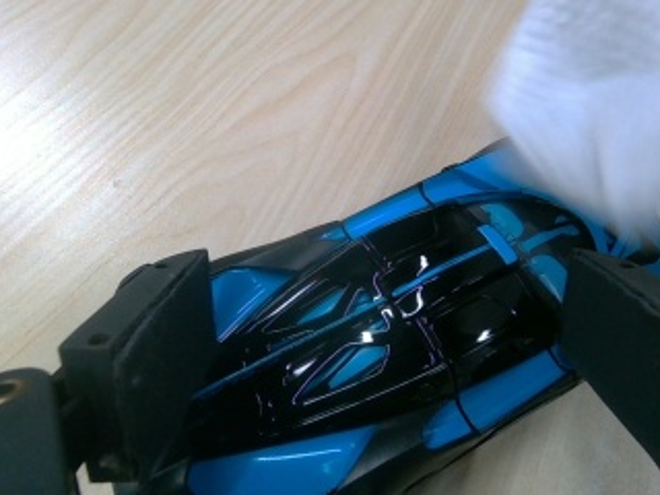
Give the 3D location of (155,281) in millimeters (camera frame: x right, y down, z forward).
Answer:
(-30, 6, 79)

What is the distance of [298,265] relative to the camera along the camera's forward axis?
0.358 feet

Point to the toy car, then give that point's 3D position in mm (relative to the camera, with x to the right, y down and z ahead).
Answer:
[392,341], at (13, 20, 93)

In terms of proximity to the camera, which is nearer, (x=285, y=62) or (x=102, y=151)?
(x=102, y=151)

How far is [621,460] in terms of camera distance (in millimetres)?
107

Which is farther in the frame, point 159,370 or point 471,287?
point 471,287

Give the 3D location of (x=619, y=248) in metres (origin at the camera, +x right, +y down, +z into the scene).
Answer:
(0.070, 0.000, 0.106)

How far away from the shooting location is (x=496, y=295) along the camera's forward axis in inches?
3.84

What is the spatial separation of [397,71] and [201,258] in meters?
0.140

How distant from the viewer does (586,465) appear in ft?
0.351

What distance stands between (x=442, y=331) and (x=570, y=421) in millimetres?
51

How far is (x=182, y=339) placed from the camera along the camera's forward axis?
0.254 feet

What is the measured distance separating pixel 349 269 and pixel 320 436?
0.036 meters

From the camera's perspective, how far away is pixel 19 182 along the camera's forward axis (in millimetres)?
165

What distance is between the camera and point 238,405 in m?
0.084

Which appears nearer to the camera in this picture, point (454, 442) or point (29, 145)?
point (454, 442)

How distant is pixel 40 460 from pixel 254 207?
114 mm

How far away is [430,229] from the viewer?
10.8cm
